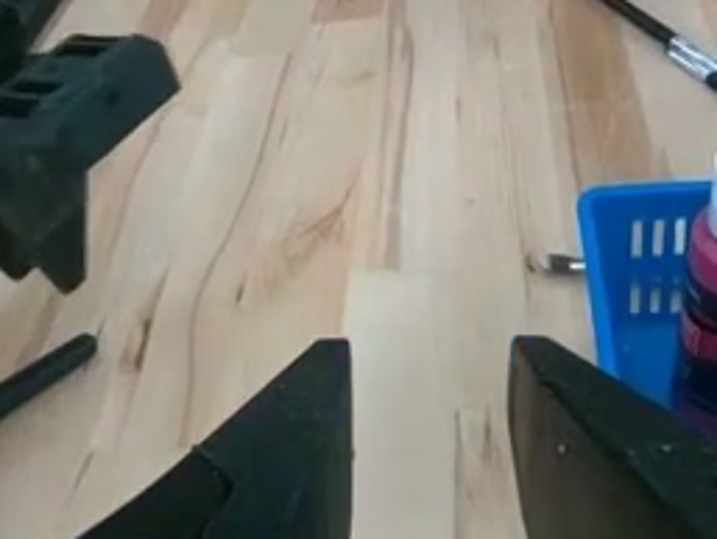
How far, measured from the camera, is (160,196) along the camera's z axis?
17.00 inches

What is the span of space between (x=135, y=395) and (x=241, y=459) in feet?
0.93

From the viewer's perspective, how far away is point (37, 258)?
0.33 m

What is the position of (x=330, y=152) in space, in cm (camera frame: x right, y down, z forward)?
(-1.4, -5.7, 43.8)

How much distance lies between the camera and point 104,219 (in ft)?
1.40

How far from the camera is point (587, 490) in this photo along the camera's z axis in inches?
3.18

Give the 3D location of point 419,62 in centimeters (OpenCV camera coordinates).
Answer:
(3.3, -11.2, 48.4)

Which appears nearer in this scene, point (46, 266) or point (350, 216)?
point (46, 266)

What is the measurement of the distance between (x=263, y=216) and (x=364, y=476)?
148mm

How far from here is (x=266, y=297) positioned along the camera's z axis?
371mm

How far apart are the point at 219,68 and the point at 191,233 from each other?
0.14 m

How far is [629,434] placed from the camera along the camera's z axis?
0.260 feet

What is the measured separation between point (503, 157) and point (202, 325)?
0.16 metres

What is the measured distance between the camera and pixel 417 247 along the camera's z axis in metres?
0.38

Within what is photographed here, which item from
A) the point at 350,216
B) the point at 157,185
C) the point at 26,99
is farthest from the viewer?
the point at 157,185

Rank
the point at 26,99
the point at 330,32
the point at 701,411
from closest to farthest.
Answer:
the point at 26,99 → the point at 701,411 → the point at 330,32

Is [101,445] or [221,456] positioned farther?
[101,445]

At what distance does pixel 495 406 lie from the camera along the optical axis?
0.32m

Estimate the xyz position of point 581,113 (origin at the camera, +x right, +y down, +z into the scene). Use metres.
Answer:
(0.107, -0.075, 0.431)

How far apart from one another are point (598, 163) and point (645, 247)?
103 mm

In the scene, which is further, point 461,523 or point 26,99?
point 461,523

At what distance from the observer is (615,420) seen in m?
0.08

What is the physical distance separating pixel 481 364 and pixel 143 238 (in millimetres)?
170
